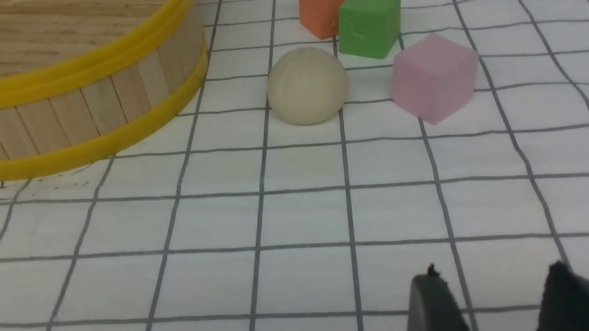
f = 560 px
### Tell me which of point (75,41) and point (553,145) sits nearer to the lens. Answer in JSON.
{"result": "point (553,145)"}

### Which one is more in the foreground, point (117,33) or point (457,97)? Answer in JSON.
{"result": "point (457,97)"}

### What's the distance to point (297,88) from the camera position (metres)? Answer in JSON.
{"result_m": 0.341}

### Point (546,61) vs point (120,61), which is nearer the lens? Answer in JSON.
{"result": "point (120,61)"}

